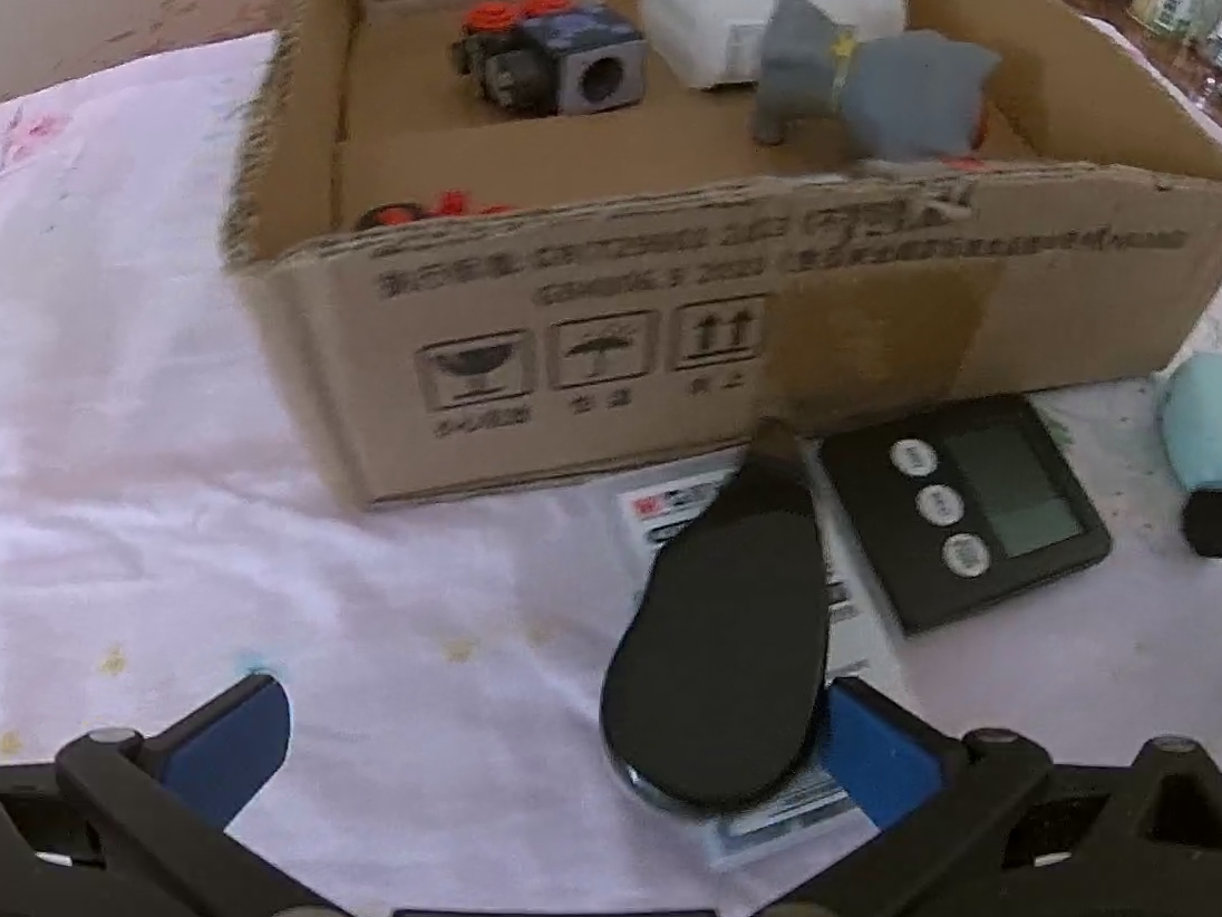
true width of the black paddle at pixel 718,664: 4 centimetres.
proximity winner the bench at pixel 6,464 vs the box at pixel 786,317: The box.
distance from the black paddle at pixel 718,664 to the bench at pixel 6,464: 19 centimetres.
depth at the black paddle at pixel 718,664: 15 centimetres.
